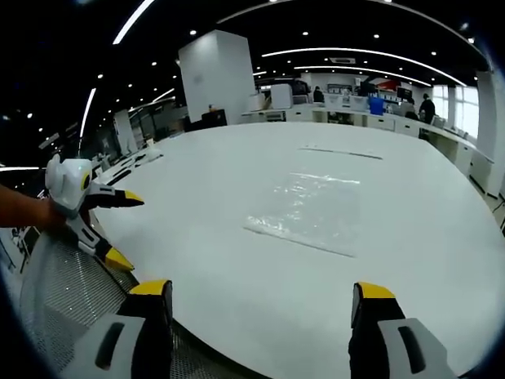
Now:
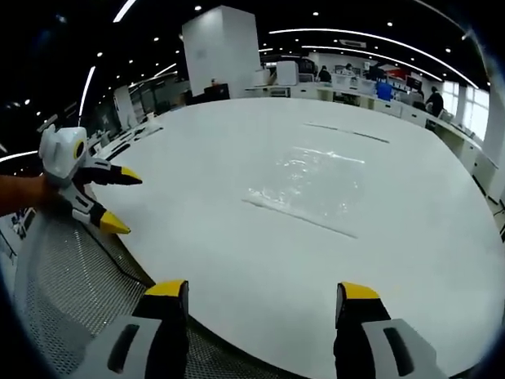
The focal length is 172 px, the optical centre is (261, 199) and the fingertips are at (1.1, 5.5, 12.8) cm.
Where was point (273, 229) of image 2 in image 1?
[274, 254]
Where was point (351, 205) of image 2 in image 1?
[350, 225]
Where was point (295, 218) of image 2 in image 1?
[295, 243]
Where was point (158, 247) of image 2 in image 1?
[161, 272]
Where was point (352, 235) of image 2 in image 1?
[352, 255]
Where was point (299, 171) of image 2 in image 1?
[296, 197]
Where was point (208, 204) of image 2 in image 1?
[209, 231]
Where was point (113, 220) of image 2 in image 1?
[118, 258]
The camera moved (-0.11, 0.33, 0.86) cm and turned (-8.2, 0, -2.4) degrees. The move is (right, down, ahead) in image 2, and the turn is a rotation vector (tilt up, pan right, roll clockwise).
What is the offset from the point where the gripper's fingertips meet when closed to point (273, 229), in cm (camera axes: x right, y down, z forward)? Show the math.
Match in image 1: (274, 254)
Lens distortion: small
With the camera's turn undone = (274, 254) rotated by (8.2, 0, 2.4) degrees = (272, 228)
Parallax in x = 272 − 273 = -1 px, too small to triangulate
Estimated depth ≈ 21.7 cm
Right of the camera = (x − centre x) × depth ÷ focal length = (273 − 261) × 21.7 ÷ 172 = 1.5 cm
Down from the camera = (y − centre y) × depth ÷ focal length = (229 − 199) × 21.7 ÷ 172 = 3.8 cm
From the fingertips = (right, down, depth) − fingertips = (1.5, 3.8, 21.7) − (1.1, 5.5, 12.8) = (0.4, -1.7, 8.9) cm
Between the fingers? no
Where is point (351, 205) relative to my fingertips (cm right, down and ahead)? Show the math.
Match in image 1: (350, 225)
Lens distortion: too large to triangulate
Estimated depth ≈ 23.3 cm
Right of the camera ≈ 13.5 cm
Down from the camera ≈ 0.8 cm
From the fingertips = (right, down, depth) − fingertips = (13.5, 0.8, 23.3) − (1.1, 5.5, 12.8) = (12.4, -4.7, 10.5) cm
Between the fingers? no
